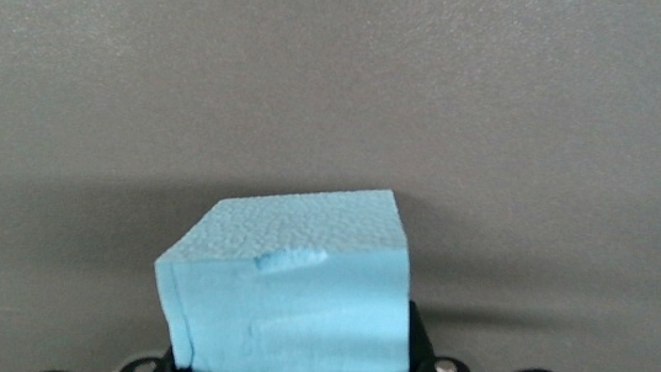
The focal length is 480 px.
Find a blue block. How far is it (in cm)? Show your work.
Position in the image: (283, 292)
Endpoints: (169, 323), (408, 323)
Size in the image = 408 - 169 = 239 px
Actual size ≈ 5.6 cm
Distance = focal length * actual size / size in the image = 480 * 5.6 / 239 = 11.2 cm
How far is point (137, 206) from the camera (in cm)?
17.6
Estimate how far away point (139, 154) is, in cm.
17.3
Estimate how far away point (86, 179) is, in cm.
17.6
